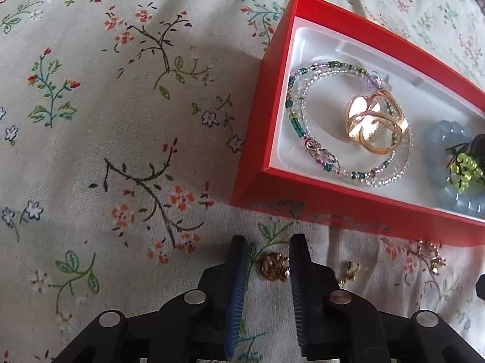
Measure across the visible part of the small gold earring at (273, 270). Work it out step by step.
Actual size: about 1.4 cm
Opposite edges: (273, 251), (273, 281)
Apparent size = 281 - 251 = 30 px
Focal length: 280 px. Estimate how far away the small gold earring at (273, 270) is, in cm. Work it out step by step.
Depth = focal length * actual size / apparent size = 280 * 1.4 / 30 = 13.1 cm
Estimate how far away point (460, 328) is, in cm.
14.5
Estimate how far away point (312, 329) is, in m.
0.063
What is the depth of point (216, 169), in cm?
13.2
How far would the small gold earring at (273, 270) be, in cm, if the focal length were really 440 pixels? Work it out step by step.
Depth = focal length * actual size / apparent size = 440 * 1.4 / 30 = 20.5 cm
